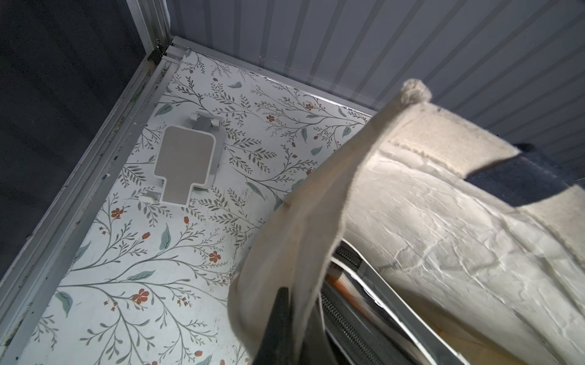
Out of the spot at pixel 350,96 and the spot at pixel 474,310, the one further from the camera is the spot at pixel 350,96.
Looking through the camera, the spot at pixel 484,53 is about 38 cm away.
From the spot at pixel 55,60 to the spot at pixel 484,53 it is 67 cm.
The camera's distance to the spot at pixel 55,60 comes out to 26 cm.
